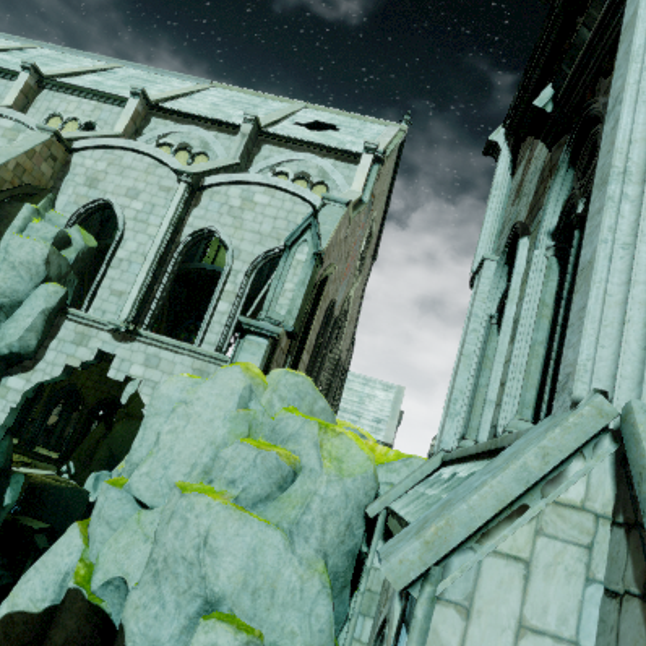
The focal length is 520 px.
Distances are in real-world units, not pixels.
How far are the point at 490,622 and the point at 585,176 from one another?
18.1 ft

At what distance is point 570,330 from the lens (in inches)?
159

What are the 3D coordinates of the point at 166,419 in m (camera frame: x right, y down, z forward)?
(-3.61, 2.20, 12.14)

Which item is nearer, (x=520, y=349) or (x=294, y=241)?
(x=520, y=349)

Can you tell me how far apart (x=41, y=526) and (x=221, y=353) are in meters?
11.2

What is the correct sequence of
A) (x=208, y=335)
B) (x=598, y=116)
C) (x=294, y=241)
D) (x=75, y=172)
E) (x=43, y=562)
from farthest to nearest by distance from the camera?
(x=75, y=172) → (x=208, y=335) → (x=294, y=241) → (x=43, y=562) → (x=598, y=116)

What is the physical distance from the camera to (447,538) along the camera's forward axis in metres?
3.24

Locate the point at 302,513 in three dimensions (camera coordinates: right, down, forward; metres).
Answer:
(-0.37, 3.49, 9.68)

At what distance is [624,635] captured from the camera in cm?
283

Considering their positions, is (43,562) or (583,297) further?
(43,562)

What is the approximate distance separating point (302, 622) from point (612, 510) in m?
7.34

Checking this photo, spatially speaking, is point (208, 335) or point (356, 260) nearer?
point (208, 335)

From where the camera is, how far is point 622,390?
3442mm

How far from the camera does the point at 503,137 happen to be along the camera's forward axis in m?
13.3

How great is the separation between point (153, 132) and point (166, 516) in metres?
20.7

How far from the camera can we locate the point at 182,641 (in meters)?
8.84

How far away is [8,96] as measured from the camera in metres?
25.3

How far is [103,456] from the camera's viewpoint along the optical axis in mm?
30117

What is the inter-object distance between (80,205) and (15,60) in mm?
15782

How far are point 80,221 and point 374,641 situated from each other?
60.7ft

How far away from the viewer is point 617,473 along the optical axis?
3.35 metres

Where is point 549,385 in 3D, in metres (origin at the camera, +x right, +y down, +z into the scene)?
(2.48, 0.67, 5.66)

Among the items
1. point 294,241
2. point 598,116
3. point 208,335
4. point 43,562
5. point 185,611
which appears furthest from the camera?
point 208,335
